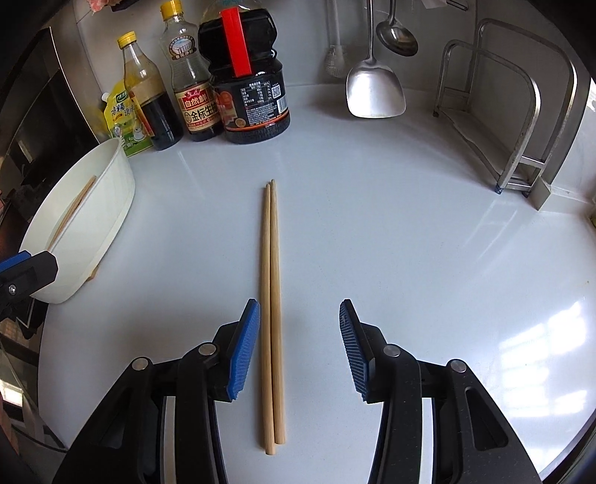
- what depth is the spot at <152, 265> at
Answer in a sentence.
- The spot at <152, 265> is at a depth of 7.8 inches.
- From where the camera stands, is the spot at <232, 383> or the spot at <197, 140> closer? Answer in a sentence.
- Out of the spot at <232, 383> and the spot at <197, 140>, closest to the camera is the spot at <232, 383>.
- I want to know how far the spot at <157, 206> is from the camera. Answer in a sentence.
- The z-distance from the camera to the spot at <157, 206> is 9.8 inches.
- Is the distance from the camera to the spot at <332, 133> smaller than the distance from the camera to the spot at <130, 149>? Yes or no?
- Yes.
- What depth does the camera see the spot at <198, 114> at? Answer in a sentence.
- Measured from the camera, the spot at <198, 114> is 10.9 inches away.
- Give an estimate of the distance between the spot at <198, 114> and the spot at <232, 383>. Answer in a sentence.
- The Euclidean distance from the spot at <198, 114> to the spot at <232, 383> measures 14.1 inches.
